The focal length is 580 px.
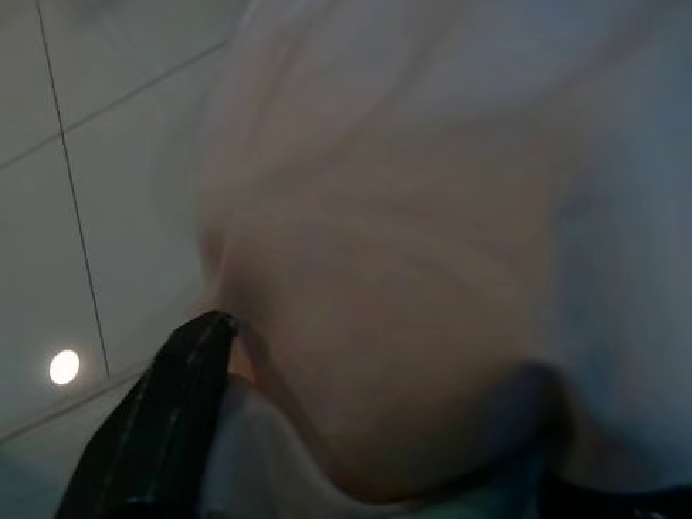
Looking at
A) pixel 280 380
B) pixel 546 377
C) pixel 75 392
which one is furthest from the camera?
pixel 75 392

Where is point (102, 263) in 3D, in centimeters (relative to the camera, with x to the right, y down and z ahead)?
(-36.1, 0.5, 84.1)

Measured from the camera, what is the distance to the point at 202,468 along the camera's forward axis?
2.89 inches

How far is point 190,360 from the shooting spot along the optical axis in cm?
8.4

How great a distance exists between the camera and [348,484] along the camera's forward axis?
79mm

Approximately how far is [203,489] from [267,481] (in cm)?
1.0

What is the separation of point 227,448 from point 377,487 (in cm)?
2.1

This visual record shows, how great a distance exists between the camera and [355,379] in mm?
79

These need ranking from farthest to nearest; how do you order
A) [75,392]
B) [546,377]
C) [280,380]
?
[75,392], [280,380], [546,377]

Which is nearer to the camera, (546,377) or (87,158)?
(546,377)

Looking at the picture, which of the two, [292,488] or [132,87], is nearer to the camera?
[292,488]

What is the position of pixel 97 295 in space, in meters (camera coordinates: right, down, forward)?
(-0.361, 0.052, 0.818)

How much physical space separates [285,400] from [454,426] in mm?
28

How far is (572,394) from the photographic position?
64mm

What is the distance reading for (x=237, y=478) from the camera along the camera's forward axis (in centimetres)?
7.8

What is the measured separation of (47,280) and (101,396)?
222mm

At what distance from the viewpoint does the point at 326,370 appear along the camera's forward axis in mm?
84

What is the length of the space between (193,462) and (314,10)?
0.410 ft

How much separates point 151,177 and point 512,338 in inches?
34.99

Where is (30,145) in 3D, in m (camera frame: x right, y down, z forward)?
(-0.573, -0.208, 1.022)

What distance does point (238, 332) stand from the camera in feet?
0.333

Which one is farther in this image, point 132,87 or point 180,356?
point 132,87

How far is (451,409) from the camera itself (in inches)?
2.79
